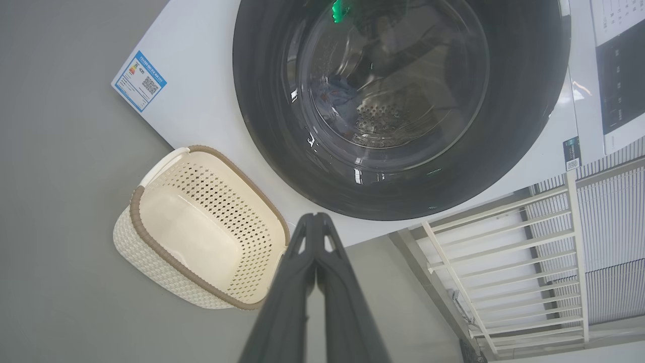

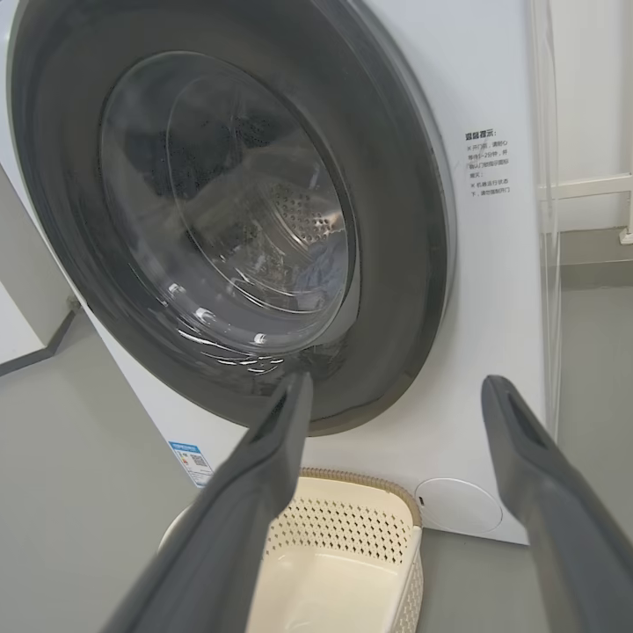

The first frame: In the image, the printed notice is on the left.
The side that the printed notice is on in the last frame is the right.
